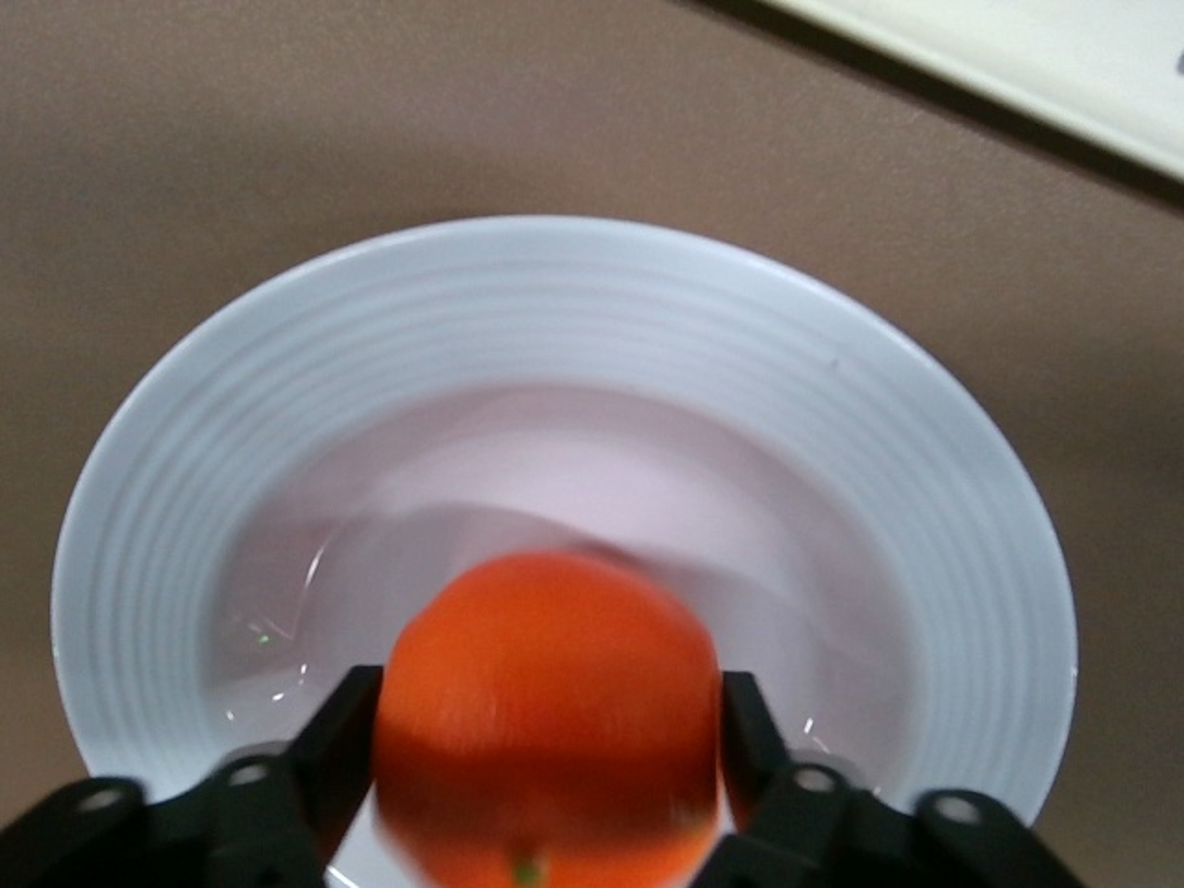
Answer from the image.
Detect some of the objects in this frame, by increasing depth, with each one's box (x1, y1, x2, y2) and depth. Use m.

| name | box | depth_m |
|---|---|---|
| white tray | [766, 0, 1184, 179] | 0.130 |
| white plate | [54, 216, 1077, 820] | 0.146 |

